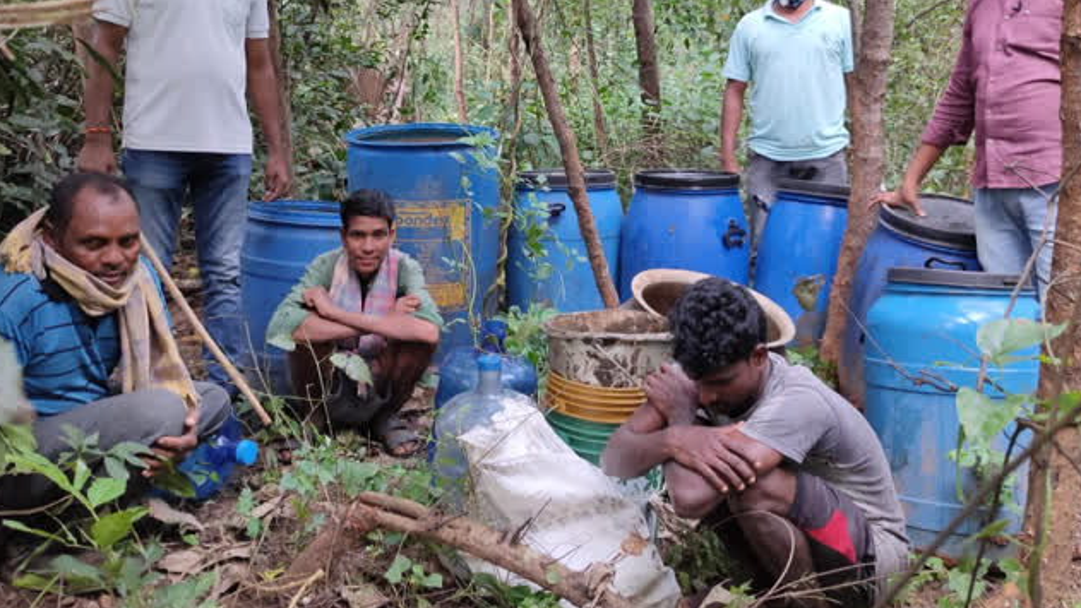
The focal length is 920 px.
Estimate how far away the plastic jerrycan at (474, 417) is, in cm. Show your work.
Endpoints: (508, 357), (432, 481)
Real size: about 37.2 cm
Size in pixels = sqrt((508 - 432)^2 + (481 - 357)^2) = 145 px
Depth = focal length * real size / size in pixels = 920 * 37.2 / 145 = 236.0 cm
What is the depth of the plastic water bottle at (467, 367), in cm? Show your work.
Endpoints: (437, 374), (537, 375)
Real size: about 30.0 cm
Size in pixels = sqrt((537 - 437)^2 + (375 - 374)^2) = 100 px
Depth = focal length * real size / size in pixels = 920 * 30.0 / 100 = 276.0 cm
